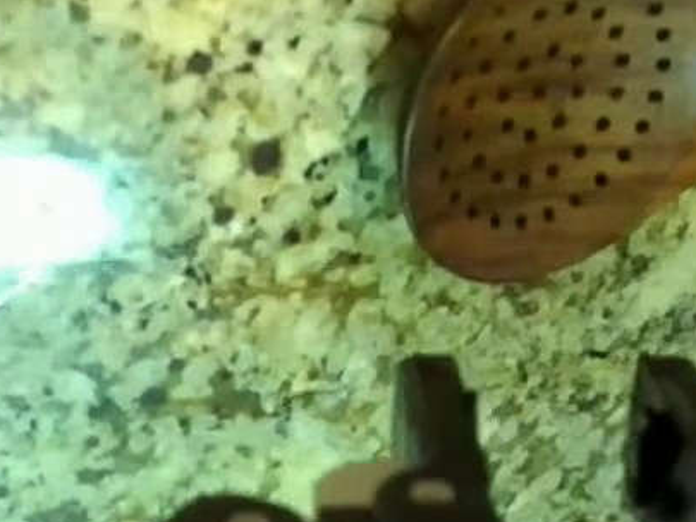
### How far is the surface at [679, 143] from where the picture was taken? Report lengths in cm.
28.0 centimetres

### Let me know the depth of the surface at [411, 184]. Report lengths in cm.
25.9 centimetres

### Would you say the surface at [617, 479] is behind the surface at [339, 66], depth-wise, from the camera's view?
yes

